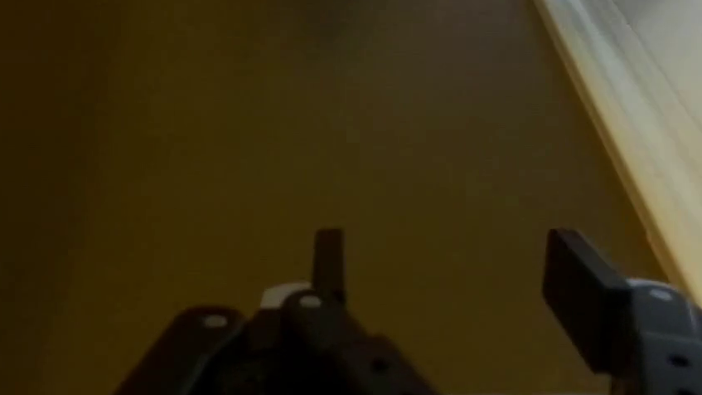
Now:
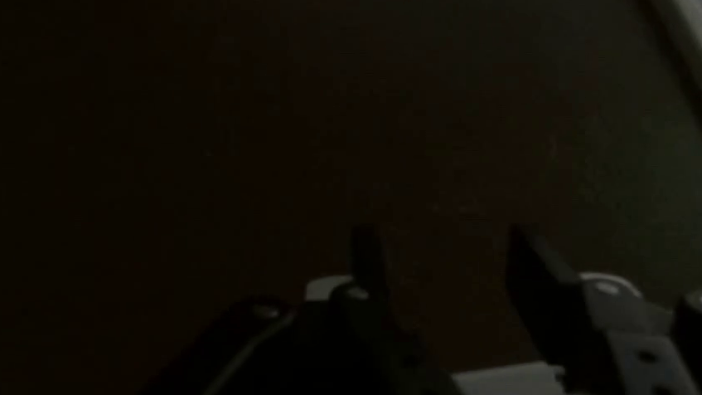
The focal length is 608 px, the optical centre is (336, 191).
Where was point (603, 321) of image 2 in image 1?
on the gripper
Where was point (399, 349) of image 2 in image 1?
on the gripper
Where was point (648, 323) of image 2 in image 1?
on the gripper
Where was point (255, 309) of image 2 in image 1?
on the gripper
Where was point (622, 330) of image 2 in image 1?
on the gripper
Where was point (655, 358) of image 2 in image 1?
on the gripper
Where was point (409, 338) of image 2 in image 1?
on the gripper
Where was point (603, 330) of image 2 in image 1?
on the gripper
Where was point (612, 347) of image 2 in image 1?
on the gripper
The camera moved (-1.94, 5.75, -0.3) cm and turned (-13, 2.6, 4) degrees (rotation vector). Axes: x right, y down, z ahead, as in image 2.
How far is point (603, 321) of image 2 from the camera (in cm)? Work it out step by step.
Match in image 1: it moves with the camera, so can't triangulate
Estimated depth ≈ 11.1 cm
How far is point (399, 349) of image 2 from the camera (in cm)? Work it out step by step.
Match in image 1: it moves with the camera, so can't triangulate
Estimated depth ≈ 10.0 cm
